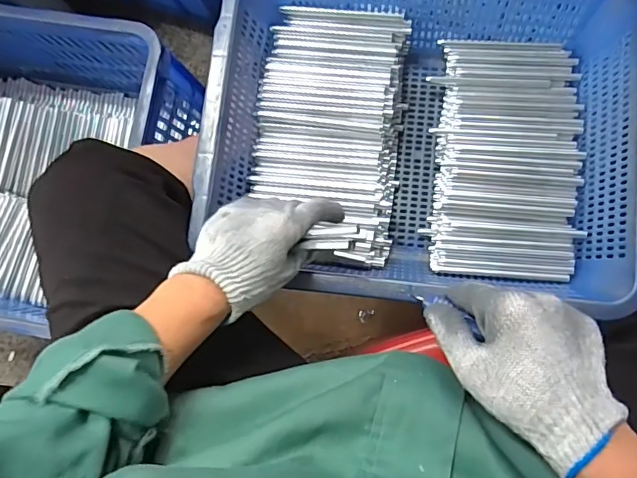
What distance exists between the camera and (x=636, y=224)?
41.0cm

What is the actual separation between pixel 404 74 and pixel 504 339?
1.349ft

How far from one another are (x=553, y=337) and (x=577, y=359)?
0.064 ft

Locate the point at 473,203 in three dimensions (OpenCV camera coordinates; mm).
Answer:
(176, -40, 513)

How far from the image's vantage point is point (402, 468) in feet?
1.002

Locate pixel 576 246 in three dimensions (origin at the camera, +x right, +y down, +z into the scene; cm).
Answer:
(28.9, 0.8, 50.0)

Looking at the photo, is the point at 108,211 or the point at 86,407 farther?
the point at 108,211

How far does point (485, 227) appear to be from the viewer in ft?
1.667

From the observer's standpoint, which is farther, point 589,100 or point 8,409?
point 589,100

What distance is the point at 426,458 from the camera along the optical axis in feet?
1.004

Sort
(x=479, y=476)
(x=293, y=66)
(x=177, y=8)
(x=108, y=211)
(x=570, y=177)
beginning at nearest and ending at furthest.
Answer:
(x=479, y=476) < (x=108, y=211) < (x=570, y=177) < (x=293, y=66) < (x=177, y=8)

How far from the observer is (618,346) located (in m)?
0.432

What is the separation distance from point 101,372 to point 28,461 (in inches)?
2.11

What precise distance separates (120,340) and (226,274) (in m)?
0.085

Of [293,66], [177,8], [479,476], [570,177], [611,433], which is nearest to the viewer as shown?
[611,433]

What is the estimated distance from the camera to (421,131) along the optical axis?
0.576m

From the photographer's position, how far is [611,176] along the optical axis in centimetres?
45.1

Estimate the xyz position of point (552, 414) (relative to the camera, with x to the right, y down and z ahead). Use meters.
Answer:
(0.132, 0.097, 0.255)

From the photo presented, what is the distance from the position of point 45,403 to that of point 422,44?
0.531m

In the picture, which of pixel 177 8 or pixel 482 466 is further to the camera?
pixel 177 8

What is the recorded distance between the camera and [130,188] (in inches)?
17.51

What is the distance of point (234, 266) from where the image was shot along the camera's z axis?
37.6 cm

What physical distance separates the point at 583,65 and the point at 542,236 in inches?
8.25
